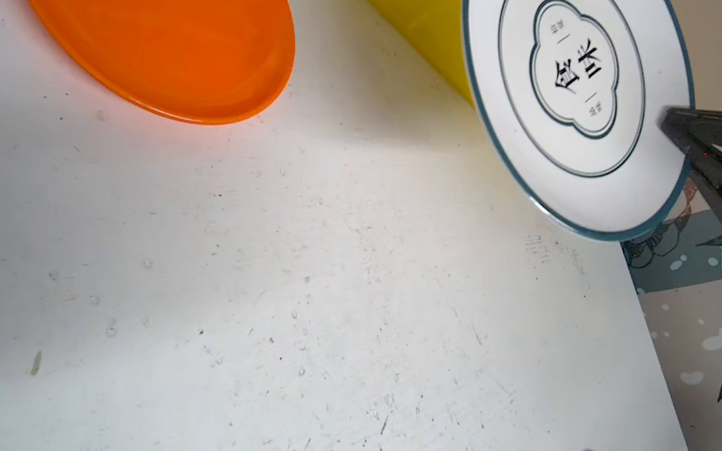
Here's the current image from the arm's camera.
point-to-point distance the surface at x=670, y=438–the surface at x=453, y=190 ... 43.2 cm
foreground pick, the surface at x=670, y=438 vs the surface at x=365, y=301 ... The surface at x=365, y=301
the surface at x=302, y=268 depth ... 27.5 cm
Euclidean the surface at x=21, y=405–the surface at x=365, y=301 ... 18.6 cm
